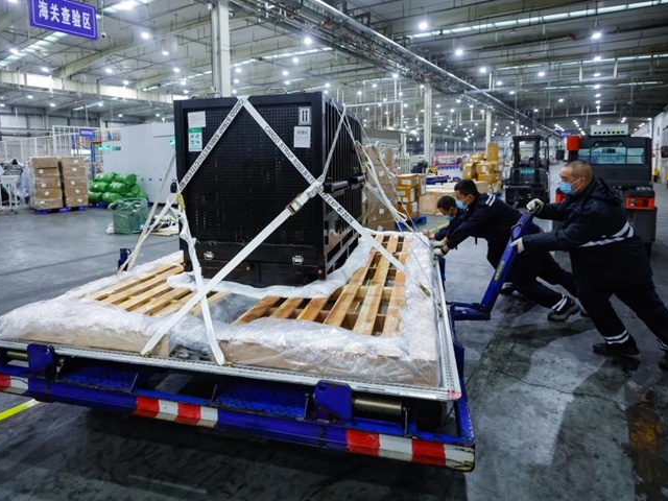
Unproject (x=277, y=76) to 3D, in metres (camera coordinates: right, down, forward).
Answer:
(-2.61, -8.02, 21.79)

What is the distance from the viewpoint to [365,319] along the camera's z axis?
8.01ft

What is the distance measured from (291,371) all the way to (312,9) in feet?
34.6

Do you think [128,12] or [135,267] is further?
[128,12]

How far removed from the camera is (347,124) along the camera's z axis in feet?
10.5

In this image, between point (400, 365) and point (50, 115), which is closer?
point (400, 365)

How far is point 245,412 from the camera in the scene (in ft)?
7.07

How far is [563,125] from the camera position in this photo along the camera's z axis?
45.9 m

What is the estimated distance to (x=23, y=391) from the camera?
251 centimetres

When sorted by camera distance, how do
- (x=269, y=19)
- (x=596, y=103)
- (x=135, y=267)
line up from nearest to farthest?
(x=135, y=267) → (x=269, y=19) → (x=596, y=103)

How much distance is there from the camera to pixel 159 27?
607 inches

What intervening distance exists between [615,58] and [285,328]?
19.5 metres

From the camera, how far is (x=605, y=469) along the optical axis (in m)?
2.42

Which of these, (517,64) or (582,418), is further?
(517,64)

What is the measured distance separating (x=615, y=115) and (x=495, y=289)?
129ft

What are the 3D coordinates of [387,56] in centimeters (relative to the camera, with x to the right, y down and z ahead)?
(169, -606, 1464)

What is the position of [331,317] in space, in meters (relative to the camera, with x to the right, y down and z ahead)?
(-0.01, 0.35, 2.47)

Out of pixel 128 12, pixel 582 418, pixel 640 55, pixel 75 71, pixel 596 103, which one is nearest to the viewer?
pixel 582 418

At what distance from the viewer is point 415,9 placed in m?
13.5

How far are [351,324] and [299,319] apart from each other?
329mm

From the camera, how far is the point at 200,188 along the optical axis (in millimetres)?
2752

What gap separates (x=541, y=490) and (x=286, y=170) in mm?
2083

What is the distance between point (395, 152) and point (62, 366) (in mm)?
9705
